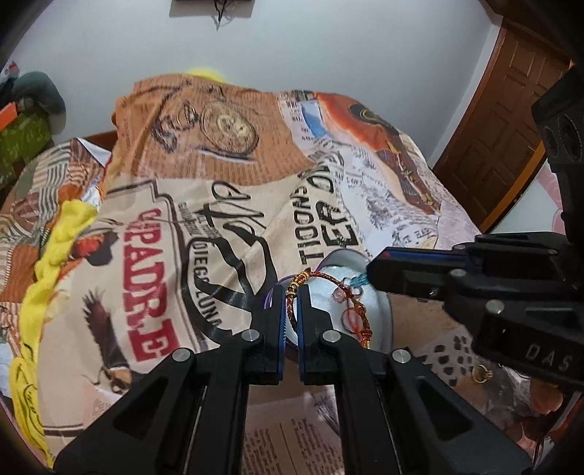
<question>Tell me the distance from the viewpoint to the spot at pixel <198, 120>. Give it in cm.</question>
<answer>Somewhere near 33.6 centimeters.</answer>
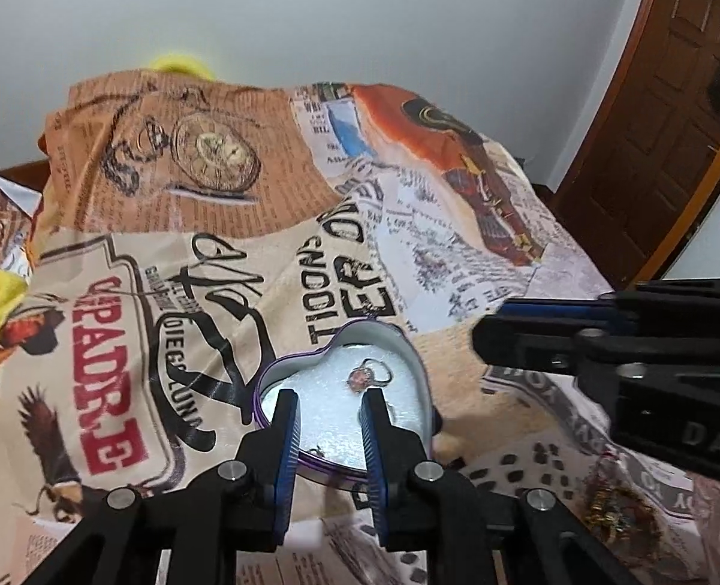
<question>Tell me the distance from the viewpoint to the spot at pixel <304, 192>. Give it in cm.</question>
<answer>Somewhere near 46.9 centimeters.</answer>
